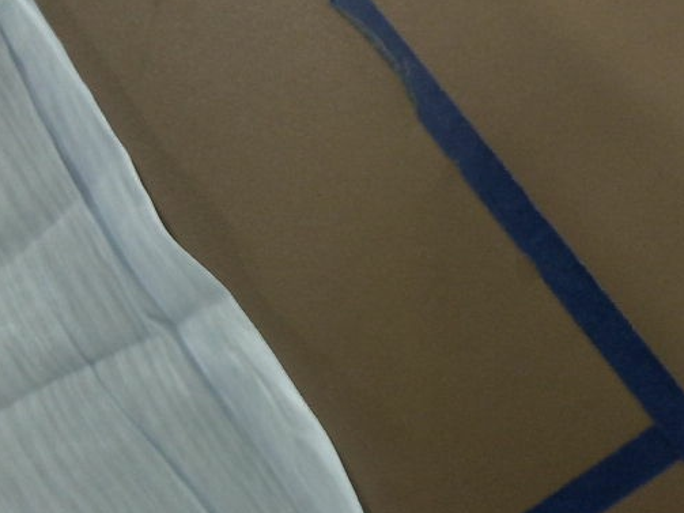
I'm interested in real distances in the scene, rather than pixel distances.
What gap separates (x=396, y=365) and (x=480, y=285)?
0.030 m

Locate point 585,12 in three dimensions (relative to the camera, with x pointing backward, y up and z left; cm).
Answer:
(-16.7, 6.3, -6.3)

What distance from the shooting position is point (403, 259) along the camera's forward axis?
0.166 meters

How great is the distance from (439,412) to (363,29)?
0.105m

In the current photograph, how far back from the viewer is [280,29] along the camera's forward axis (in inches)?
6.97

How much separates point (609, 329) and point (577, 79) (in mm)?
64

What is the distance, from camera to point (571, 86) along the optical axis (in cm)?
16.5

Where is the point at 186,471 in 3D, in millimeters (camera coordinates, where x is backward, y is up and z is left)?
(-166, -58, 42)

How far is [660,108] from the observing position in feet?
0.531

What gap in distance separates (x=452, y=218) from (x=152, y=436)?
9.9 centimetres

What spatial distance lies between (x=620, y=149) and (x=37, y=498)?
182mm

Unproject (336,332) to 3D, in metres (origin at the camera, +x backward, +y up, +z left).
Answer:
(-0.166, -0.020, 0.001)

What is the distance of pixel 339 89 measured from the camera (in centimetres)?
17.3

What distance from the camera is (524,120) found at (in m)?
0.166

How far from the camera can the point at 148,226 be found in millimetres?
175

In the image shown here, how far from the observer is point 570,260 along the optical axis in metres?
0.161

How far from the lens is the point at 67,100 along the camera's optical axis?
182 millimetres

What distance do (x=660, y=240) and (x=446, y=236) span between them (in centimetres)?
5.2
